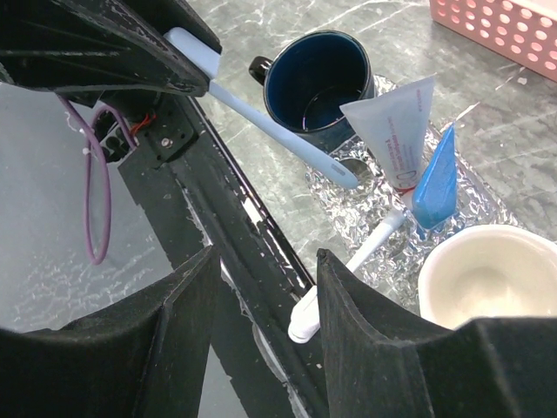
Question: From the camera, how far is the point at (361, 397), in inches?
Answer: 2.4 inches.

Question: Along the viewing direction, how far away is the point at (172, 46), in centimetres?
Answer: 15.5 centimetres.

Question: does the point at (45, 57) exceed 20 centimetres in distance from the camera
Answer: No.

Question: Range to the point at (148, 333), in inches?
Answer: 2.8 inches.

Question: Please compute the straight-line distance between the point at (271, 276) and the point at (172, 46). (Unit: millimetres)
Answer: 263 millimetres.

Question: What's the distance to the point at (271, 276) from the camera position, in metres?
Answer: 0.378 metres.

